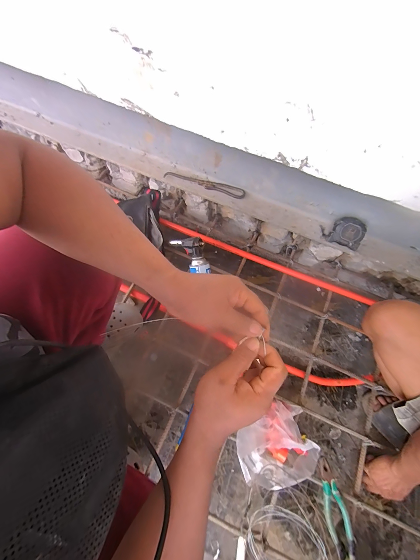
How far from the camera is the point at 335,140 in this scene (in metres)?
0.40

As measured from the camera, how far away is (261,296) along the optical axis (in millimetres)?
852

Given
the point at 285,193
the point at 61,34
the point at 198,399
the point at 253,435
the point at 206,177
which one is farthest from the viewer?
the point at 206,177

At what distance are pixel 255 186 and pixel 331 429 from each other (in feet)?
2.53

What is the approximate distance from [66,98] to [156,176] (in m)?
0.36

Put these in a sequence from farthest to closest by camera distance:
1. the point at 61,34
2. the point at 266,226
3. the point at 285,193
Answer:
the point at 266,226, the point at 285,193, the point at 61,34

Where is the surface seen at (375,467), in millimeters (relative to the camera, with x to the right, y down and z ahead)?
(424, 478, 592)

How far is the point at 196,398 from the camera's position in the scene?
0.28m

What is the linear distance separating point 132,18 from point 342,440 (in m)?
1.09

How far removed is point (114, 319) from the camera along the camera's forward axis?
0.69 metres

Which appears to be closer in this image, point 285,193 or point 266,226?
point 285,193

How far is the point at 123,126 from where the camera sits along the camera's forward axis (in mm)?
740

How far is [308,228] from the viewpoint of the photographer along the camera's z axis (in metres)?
0.71

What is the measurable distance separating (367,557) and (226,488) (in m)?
0.39

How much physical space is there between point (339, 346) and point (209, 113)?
796 mm

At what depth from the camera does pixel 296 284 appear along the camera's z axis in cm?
85.8

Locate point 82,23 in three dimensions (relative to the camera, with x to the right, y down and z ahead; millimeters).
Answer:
(-206, -414, 373)

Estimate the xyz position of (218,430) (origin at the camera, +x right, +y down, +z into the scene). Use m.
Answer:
(0.010, 0.174, 0.269)

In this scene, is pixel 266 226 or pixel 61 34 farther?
pixel 266 226

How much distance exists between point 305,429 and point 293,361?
199 millimetres

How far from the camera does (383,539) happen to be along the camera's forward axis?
609 mm

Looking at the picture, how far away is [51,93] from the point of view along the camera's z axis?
0.74m

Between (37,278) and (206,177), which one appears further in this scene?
(206,177)
